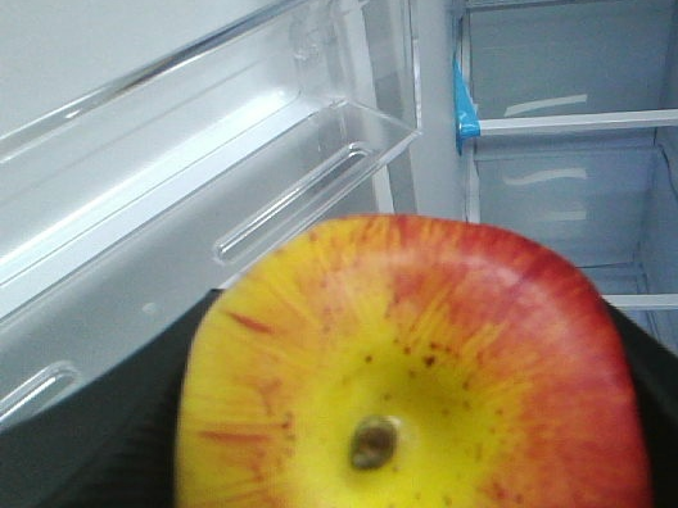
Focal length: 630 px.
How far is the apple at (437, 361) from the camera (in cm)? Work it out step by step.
True size ≈ 5.8 cm
Edges: (189, 361), (625, 361)
Size in the image = 625 − 189 = 436 px
Distance from the camera = focal length × true size / size in the image = 630 × 5.8 / 436 = 8.4 cm
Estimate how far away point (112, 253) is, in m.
0.23
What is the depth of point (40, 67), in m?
0.21
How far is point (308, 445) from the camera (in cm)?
7.4
